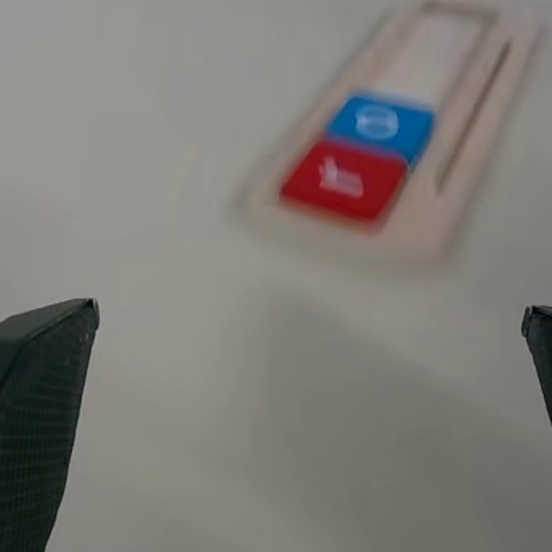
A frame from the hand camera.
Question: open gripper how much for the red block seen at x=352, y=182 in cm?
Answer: 3.2

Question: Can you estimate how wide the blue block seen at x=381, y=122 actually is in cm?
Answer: 3.1

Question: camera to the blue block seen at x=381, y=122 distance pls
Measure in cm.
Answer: 20.9

